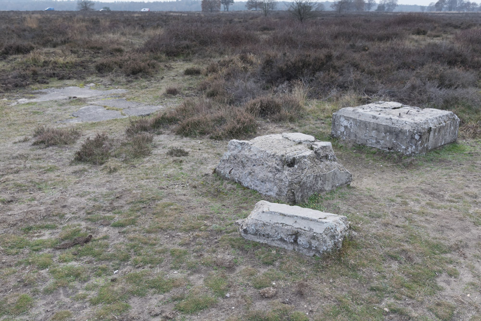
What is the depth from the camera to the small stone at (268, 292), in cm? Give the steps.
Opposite edges: (259, 292), (276, 292)
Real size across the line of sight ≈ 14.5 cm
Size in pixels = 276 − 259 = 17 px
Focal length ≈ 350 px
Depth = focal length × real size / size in pixels = 350 × 14.5 / 17 = 298.5 cm
